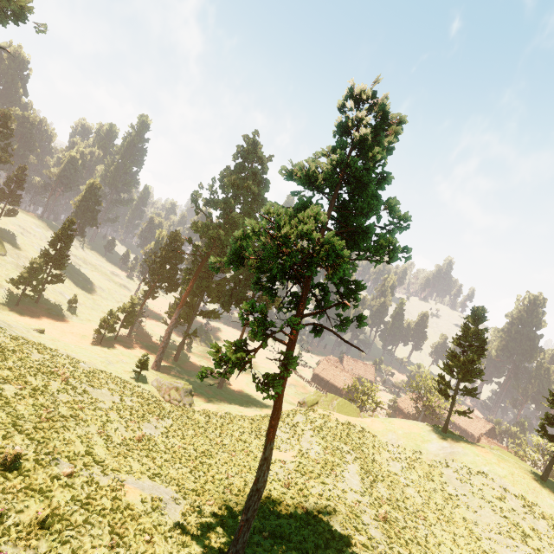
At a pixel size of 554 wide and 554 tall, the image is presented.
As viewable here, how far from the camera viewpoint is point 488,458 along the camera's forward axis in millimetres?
29875

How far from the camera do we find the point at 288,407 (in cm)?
5444

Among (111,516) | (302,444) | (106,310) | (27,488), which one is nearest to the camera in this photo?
(27,488)

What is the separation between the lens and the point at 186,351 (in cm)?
6819

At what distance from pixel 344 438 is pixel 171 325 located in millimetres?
31098

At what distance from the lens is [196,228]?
4959 cm

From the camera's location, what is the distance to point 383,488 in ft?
81.6

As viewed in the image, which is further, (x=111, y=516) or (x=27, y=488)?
(x=111, y=516)

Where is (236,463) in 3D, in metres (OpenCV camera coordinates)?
(-3.35, 15.52, 23.05)

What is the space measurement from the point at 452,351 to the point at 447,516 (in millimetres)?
17971

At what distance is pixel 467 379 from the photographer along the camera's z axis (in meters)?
35.2

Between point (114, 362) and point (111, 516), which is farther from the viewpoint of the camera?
point (114, 362)

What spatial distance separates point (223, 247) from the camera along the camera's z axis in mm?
43875

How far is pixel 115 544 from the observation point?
1064 cm

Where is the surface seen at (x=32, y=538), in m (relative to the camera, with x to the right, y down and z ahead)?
(-8.03, 8.60, 9.10)

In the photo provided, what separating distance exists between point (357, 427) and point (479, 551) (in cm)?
1456

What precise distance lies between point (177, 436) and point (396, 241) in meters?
24.8

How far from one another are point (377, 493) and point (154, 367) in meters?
36.2

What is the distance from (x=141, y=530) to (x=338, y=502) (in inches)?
518

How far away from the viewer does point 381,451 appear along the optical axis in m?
30.9

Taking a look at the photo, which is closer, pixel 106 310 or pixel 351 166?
pixel 351 166

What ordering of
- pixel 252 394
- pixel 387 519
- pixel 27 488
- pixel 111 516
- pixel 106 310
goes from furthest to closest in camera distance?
pixel 106 310 → pixel 252 394 → pixel 387 519 → pixel 111 516 → pixel 27 488

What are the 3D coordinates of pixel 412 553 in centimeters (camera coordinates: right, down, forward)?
(799, 1630, 1633)
